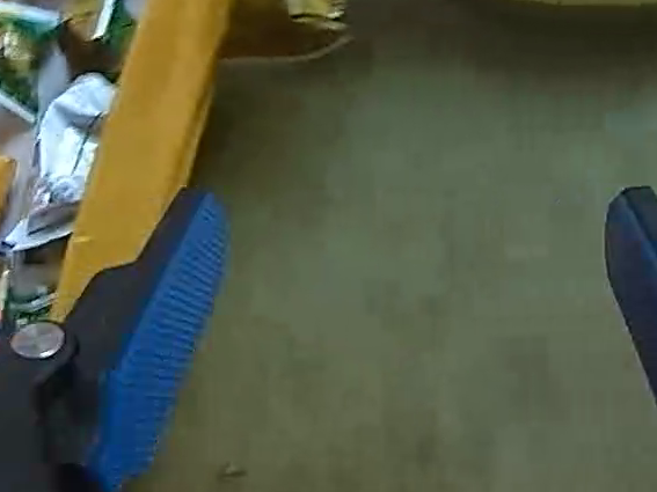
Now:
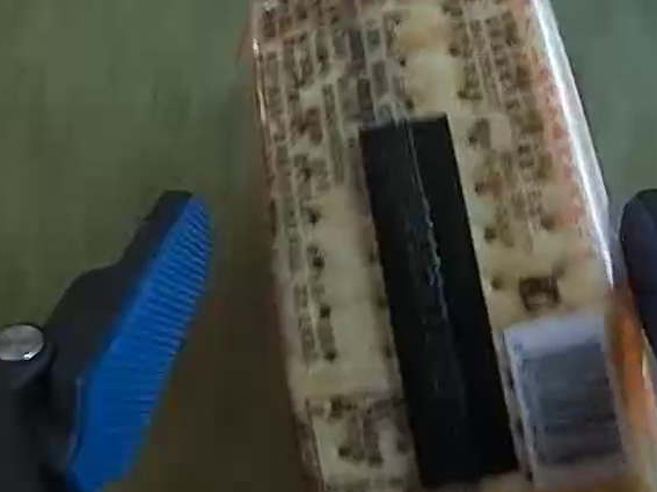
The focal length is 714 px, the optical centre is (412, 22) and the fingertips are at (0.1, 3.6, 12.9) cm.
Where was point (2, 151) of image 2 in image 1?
[269, 392]
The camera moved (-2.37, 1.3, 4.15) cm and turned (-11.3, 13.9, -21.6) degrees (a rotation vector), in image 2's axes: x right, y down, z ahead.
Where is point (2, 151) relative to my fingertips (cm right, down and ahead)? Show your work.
Same point in image 1: (269, 392)
Lens distortion: too large to triangulate
Depth ≈ 18.1 cm
Right of the camera ≈ -11.9 cm
Down from the camera ≈ 3.7 cm
Offset = (right, down, depth) − fingertips = (-11.9, 3.7, 18.1) − (0.1, 3.6, 12.9) = (-12.0, 0.1, 5.2) cm
Between the fingers? no
